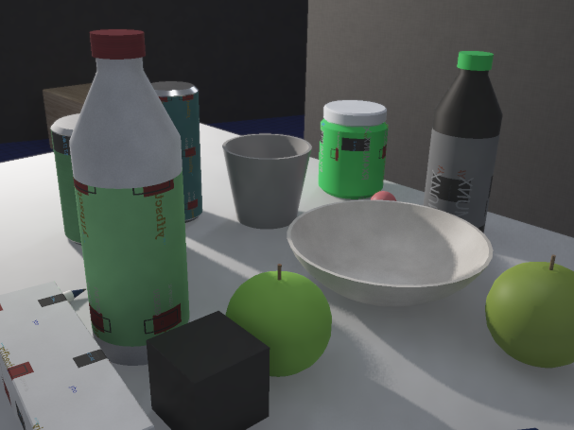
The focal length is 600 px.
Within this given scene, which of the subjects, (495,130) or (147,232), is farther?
(495,130)

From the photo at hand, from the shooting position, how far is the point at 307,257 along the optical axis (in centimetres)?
50.2

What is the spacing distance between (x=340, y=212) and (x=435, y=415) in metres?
0.235

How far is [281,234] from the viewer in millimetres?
589

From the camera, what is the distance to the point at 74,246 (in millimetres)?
557

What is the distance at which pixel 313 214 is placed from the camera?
0.538 meters

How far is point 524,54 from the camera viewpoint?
2.774ft

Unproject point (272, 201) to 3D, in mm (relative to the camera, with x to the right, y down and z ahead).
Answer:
(-14, -13, 584)

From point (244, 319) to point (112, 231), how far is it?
95 mm

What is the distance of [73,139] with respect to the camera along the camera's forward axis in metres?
0.354

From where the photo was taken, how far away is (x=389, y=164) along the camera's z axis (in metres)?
1.064

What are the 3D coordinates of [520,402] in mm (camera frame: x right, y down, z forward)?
(144, 115, 370)

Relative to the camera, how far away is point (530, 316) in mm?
373

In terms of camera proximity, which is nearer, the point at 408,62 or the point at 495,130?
the point at 495,130

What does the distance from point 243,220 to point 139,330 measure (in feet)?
0.771

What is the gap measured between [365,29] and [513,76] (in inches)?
10.79

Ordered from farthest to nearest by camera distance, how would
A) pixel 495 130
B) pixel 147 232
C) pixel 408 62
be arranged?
pixel 408 62 > pixel 495 130 > pixel 147 232

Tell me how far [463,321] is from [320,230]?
15.0cm

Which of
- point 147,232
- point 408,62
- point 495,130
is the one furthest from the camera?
point 408,62

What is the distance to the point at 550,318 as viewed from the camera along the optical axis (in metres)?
0.368

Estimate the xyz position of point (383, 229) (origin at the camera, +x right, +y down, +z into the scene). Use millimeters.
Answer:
(89, 13, 558)

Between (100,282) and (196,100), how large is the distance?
0.250m
